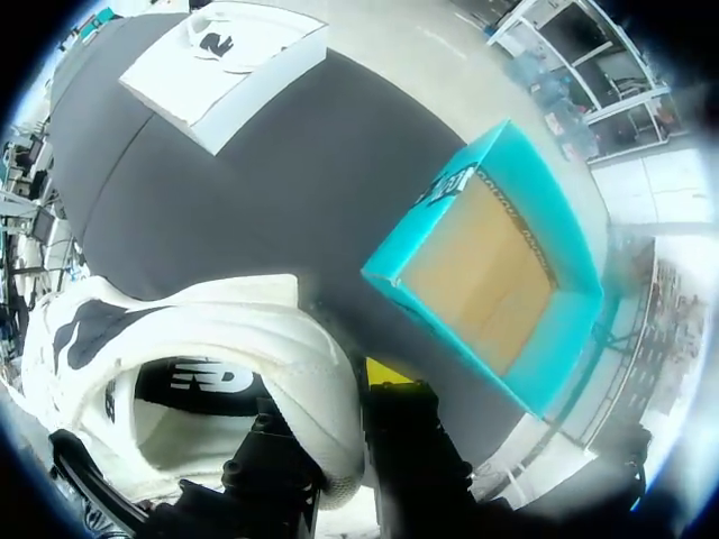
- What's the distance from my viewpoint to point (466, 189)?
- 369 millimeters.
- Estimate the distance between the camera and point (196, 157).
- 313 millimeters.
- Which of the two, point (364, 286) or point (462, 171), is further from the camera?
- Point (364, 286).
- What depth does the camera see the empty teal shoebox at (495, 258) at?
- 385 millimeters.
- Given 300 millimeters, is point (346, 284) nearer the camera than that?
- Nope.
- depth from camera for point (521, 417)
- 437 millimeters.
